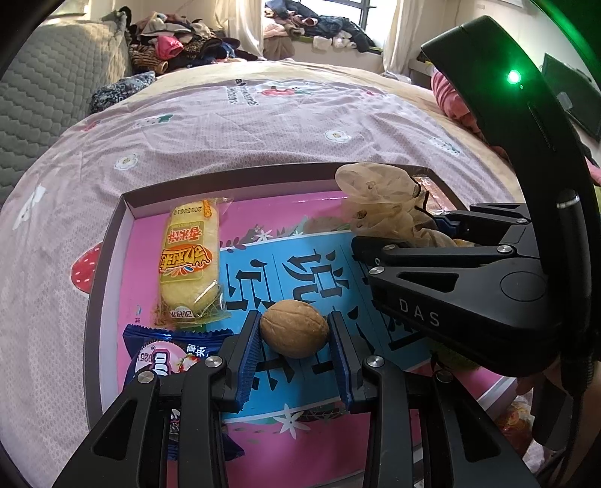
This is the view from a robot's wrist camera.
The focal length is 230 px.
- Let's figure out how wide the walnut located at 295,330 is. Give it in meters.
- 0.031 meters
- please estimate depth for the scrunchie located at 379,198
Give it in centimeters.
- 12.9 centimeters
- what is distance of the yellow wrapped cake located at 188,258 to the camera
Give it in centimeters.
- 12.3 centimeters
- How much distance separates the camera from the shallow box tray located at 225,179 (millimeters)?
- 173 millimeters
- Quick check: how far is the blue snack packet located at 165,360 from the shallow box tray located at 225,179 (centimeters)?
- 13.9 centimeters
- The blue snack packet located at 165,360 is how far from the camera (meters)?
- 0.090 meters
